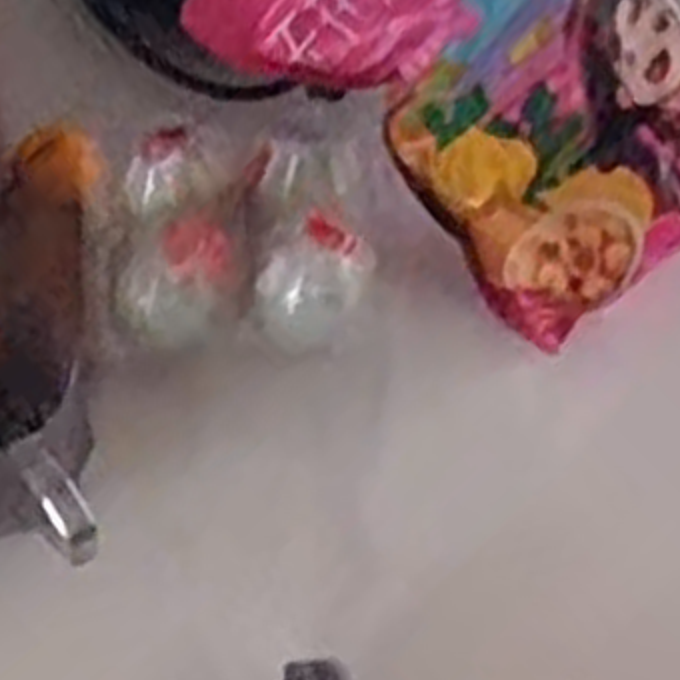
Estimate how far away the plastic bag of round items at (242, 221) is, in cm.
60.1
